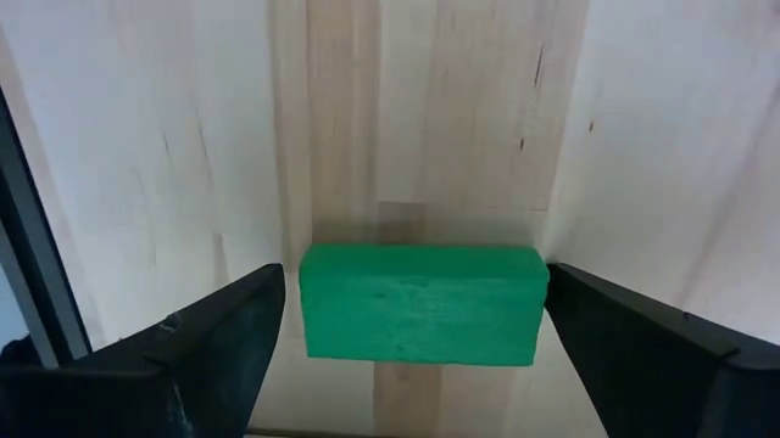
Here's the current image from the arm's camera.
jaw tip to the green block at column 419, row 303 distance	17 millimetres
